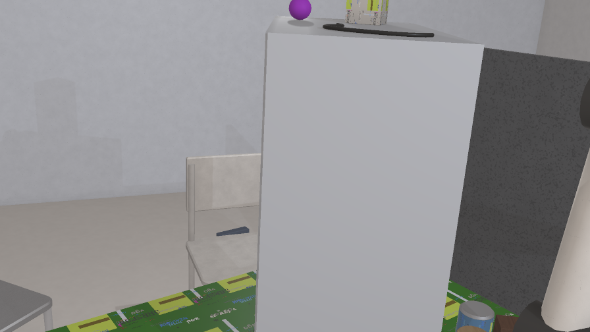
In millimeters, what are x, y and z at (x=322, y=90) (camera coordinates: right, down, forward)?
(39, -108, 821)

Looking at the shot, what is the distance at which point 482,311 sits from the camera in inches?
43.12

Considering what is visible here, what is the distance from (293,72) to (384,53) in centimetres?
13.1

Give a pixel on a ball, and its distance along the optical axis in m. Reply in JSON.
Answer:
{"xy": [299, 8], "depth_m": 1.126}

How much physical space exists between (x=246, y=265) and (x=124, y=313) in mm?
1153

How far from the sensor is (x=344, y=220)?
0.882 m

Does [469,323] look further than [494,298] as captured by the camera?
No

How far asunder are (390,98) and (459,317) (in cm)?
51.3

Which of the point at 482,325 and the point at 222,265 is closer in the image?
the point at 482,325

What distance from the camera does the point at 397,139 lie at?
84.3cm

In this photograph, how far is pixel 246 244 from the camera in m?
2.567

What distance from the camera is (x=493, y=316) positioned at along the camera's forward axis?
108.6cm

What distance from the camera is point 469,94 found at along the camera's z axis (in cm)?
82.3

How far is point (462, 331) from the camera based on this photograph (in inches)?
38.36

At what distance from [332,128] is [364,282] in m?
0.260

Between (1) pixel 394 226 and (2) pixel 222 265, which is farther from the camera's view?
(2) pixel 222 265

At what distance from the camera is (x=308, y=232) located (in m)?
0.888

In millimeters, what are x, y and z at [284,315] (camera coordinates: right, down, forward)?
(-18, 243, 931)
